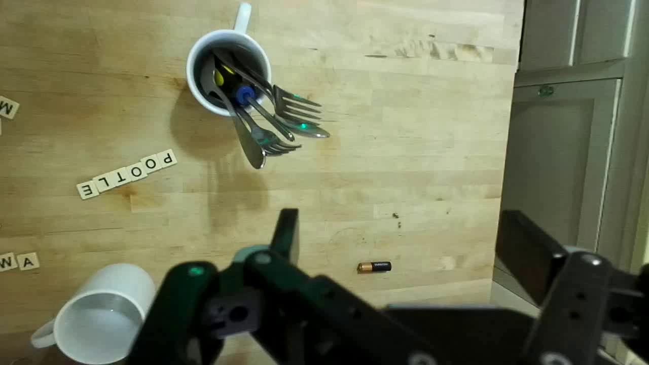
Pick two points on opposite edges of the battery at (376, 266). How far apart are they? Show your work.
True size ~ 5.4 cm
Edges: (356, 268), (391, 265)
Size in pixels = sqrt((391 - 356)**2 + (268 - 265)**2) = 35 px
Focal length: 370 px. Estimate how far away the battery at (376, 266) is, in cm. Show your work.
Distance = focal length * true size / size in pixels = 370 * 5.4 / 35 = 57.1 cm
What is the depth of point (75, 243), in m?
0.44
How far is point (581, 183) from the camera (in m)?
0.97
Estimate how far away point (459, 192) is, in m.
0.59
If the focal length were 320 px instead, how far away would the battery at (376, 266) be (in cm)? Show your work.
Distance = focal length * true size / size in pixels = 320 * 5.4 / 35 = 49.4 cm
